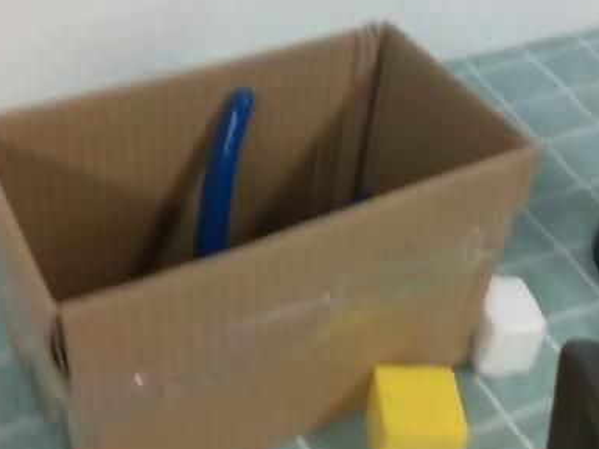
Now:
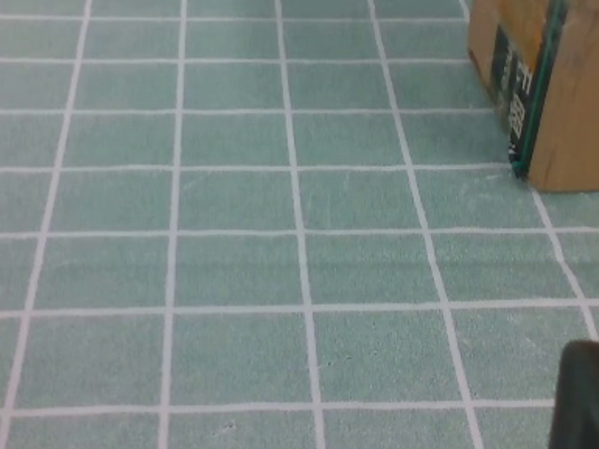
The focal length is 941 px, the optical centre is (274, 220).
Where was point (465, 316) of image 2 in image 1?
out of view
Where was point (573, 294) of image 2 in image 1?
out of view
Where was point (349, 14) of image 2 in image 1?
out of view
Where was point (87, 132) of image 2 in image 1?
out of view
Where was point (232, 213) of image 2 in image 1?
out of view
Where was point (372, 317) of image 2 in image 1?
out of view
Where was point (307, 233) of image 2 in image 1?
out of view
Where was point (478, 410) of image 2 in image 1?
out of view
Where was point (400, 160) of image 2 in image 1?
out of view
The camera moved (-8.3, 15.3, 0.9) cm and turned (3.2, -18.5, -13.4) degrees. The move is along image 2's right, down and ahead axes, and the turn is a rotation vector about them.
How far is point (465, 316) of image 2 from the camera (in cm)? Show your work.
Match in image 1: out of view, so can't triangulate
Depth ≈ 33.2 cm
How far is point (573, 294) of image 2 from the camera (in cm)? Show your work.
Match in image 1: out of view, so can't triangulate
Depth ≈ 34.1 cm
